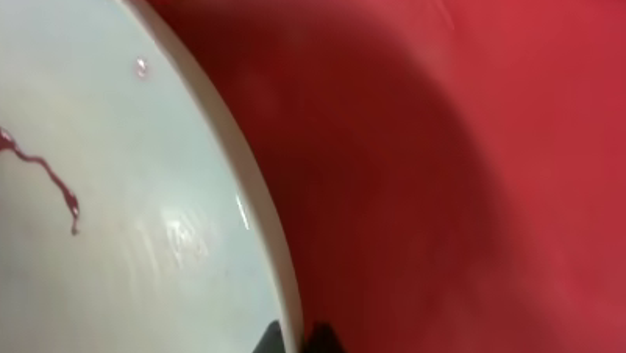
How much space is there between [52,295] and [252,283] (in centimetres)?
6.6

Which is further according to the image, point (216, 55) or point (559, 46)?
point (216, 55)

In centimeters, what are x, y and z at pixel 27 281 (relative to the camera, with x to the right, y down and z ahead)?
(-8.0, 3.0, 14.0)

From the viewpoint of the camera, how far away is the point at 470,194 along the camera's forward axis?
115 mm

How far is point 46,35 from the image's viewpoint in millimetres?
119

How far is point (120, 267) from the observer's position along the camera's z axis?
0.413 ft

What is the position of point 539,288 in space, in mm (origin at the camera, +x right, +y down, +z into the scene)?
(50, 24, 113)

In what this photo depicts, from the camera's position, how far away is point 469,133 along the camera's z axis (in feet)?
0.371

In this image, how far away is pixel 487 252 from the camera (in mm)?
116

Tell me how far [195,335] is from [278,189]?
0.133 feet

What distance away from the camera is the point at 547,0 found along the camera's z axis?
103 millimetres

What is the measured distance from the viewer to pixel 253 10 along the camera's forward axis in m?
0.127

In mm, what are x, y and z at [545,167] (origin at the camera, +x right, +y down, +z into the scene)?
(49, -2, 109)

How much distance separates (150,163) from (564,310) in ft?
0.319

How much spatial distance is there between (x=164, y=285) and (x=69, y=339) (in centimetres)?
4.0

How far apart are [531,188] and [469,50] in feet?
0.107

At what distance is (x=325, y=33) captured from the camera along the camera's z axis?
0.397 feet

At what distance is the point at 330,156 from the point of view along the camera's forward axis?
0.413 feet

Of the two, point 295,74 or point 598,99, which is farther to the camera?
point 295,74

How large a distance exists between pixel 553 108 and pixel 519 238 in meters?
0.029
